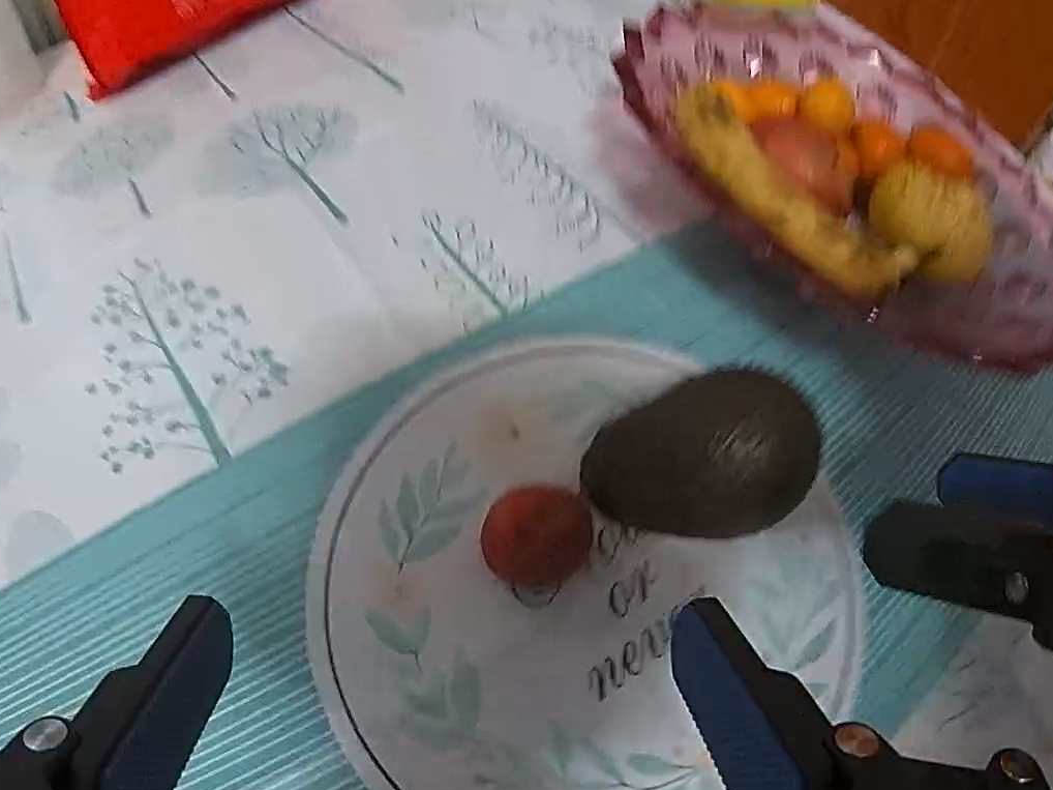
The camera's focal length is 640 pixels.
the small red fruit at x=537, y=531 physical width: 35 mm.
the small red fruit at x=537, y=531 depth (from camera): 188 mm.
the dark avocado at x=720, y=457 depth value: 178 mm.
